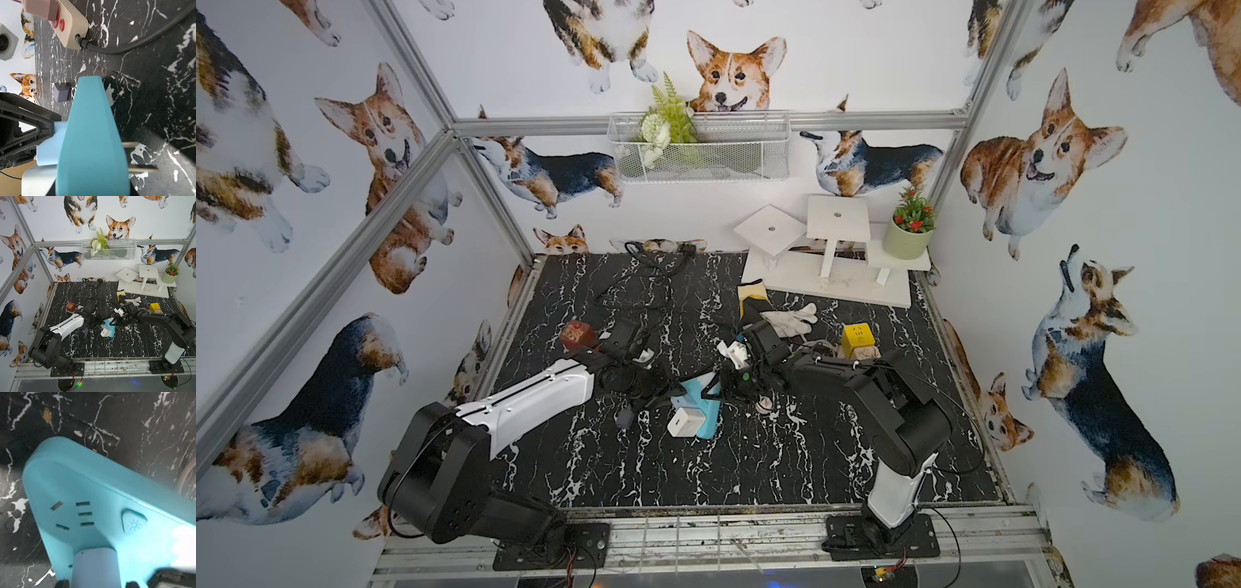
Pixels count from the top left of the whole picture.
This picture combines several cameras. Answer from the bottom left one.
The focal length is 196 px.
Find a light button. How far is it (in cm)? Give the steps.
Location: (134, 522)
Edges: (122, 524), (142, 514)
Apparent size = √((142 − 122)² + (524 − 514)²) = 22 px
Physical size ≈ 1.1 cm
Distance = focal length × physical size ÷ apparent size = 196 × 1.1 ÷ 22 = 9.8 cm
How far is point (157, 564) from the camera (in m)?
0.12
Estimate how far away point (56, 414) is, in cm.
11.7
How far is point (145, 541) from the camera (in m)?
0.11
